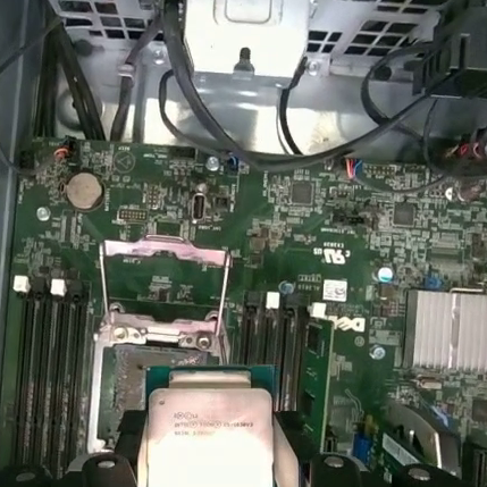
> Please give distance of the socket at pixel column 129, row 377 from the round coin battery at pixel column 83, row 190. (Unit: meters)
~0.107 m
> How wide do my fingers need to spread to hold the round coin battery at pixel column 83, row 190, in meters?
~0.021 m
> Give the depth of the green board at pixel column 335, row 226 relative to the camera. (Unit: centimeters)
~25.4 cm
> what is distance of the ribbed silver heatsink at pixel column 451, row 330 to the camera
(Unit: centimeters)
~23.8 cm
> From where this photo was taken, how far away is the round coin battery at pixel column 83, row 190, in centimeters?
~25.2 cm
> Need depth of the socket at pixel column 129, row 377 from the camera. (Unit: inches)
~9.9 in
